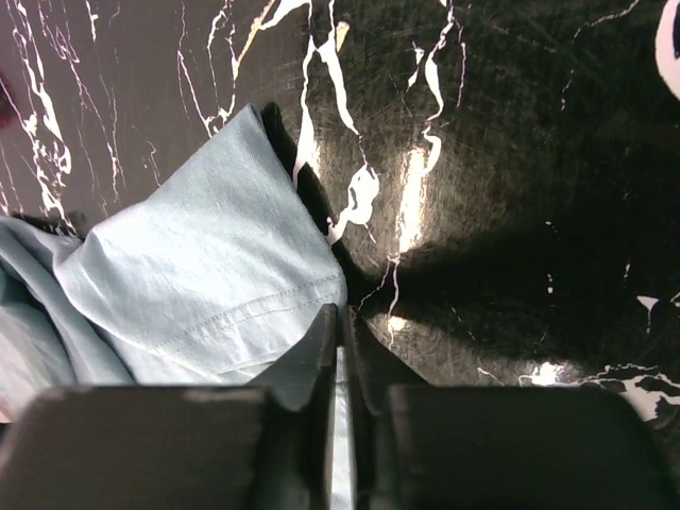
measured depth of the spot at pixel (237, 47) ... 15 cm
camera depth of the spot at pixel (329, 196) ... 15 cm
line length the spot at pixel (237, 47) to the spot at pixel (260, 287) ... 9 cm
